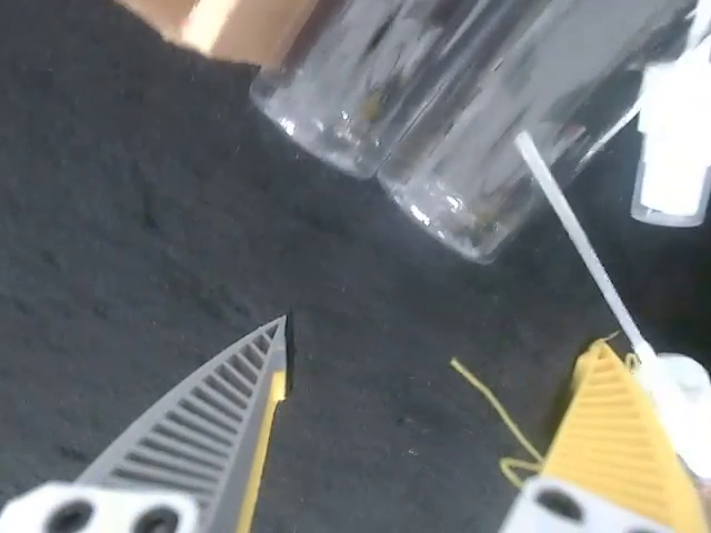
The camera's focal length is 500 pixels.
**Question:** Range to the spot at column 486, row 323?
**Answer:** 17.6 cm.

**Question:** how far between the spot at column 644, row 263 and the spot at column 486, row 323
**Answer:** 5.2 cm.

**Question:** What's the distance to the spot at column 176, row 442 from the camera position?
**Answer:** 8.8 cm.

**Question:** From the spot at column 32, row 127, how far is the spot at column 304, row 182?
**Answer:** 11.3 cm.

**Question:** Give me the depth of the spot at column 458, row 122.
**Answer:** 15.4 cm.

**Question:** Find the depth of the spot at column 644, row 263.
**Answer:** 15.9 cm.

